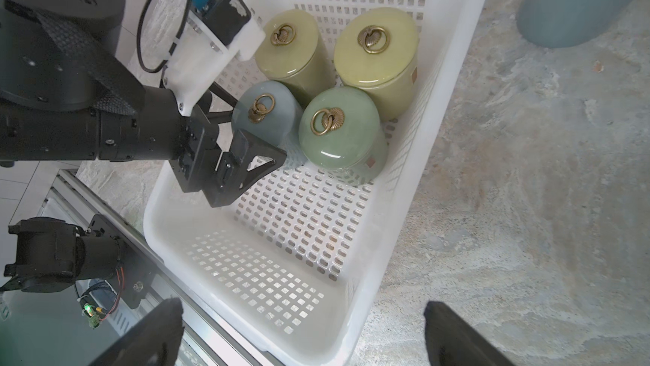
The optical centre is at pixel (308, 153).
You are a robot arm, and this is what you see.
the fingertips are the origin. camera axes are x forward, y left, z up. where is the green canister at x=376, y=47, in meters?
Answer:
(0.140, -0.068, 0.152)
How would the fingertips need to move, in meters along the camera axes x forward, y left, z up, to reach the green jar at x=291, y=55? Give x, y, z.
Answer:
(0.184, 0.013, 0.163)
